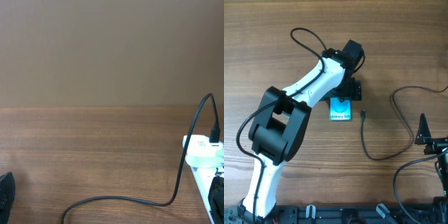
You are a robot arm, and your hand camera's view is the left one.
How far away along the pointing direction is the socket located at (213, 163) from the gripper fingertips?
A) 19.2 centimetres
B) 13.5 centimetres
A
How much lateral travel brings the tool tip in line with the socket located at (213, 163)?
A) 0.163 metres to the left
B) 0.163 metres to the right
B
